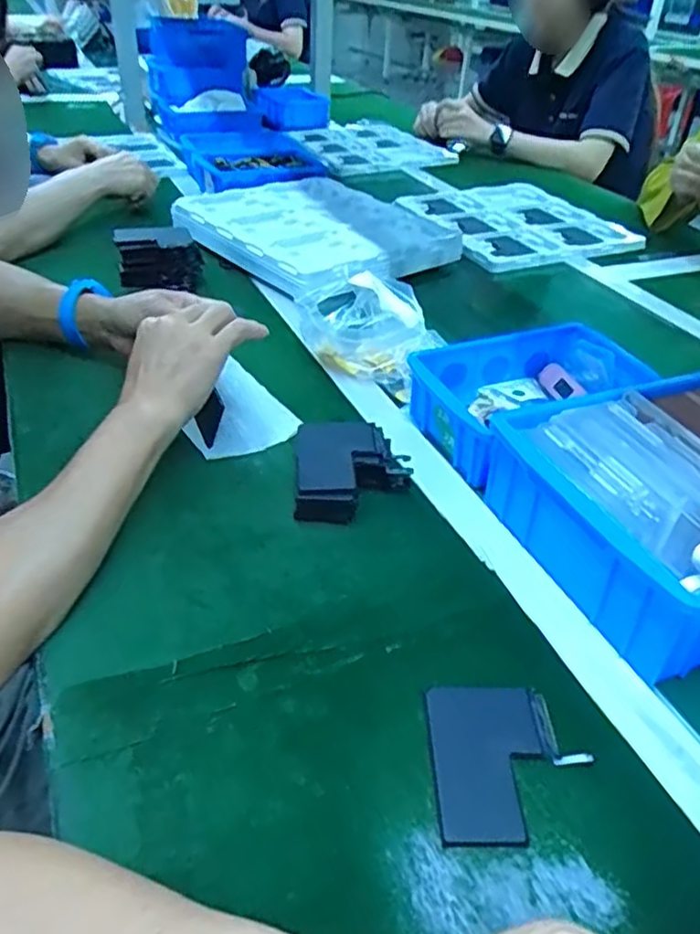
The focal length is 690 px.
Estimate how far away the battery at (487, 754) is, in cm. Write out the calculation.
Edges: (430, 758), (594, 758)
Physical span ≈ 8.8 cm
Span in pixels = 594 − 430 = 164 px
Depth = focal length × physical span / span in pixels = 690 × 8.8 / 164 = 37.0 cm
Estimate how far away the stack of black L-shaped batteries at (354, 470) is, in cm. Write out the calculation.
Edges: (295, 473), (412, 473)
Physical span ≈ 9.2 cm
Span in pixels = 412 − 295 = 117 px
Depth = focal length × physical span / span in pixels = 690 × 9.2 / 117 = 54.3 cm
